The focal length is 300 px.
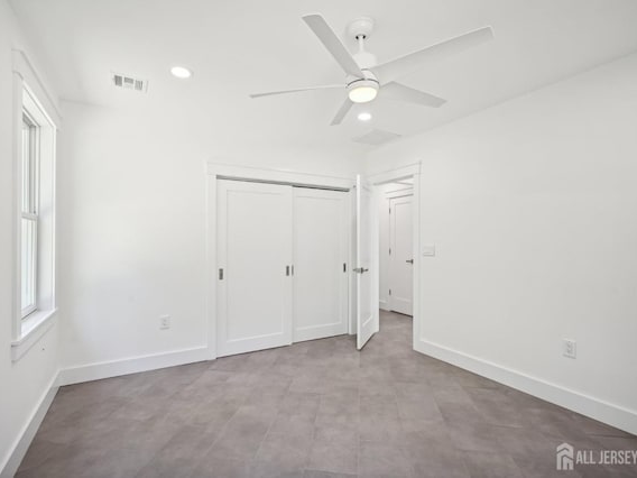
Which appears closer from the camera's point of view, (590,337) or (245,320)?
(590,337)

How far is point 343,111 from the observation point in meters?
2.24

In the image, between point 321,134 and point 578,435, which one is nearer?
point 578,435

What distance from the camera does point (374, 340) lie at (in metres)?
3.97

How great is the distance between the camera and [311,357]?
133 inches

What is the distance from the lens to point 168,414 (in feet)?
7.37

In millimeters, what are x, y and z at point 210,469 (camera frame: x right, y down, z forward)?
(-610, 1299, 1704)

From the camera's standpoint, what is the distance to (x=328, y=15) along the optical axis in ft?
5.49

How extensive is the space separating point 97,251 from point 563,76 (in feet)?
13.8

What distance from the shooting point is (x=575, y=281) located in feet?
7.70

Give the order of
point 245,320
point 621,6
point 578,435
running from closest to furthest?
point 621,6
point 578,435
point 245,320

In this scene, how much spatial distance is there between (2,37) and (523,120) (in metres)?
3.58

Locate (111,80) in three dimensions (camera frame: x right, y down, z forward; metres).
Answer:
(-1.63, -1.25, 2.37)

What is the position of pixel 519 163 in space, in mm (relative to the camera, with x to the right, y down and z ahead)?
(1770, -666, 2677)

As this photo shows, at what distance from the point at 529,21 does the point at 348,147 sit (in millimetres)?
2517

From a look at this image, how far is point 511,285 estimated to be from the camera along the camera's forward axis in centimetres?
274

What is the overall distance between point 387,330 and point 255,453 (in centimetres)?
294

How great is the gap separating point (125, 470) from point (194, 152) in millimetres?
2727

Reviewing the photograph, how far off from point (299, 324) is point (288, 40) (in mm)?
3095

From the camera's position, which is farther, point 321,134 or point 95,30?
point 321,134

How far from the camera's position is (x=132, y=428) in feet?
6.82

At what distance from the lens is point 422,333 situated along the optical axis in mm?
3540

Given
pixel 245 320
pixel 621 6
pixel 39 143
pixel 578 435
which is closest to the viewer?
pixel 621 6
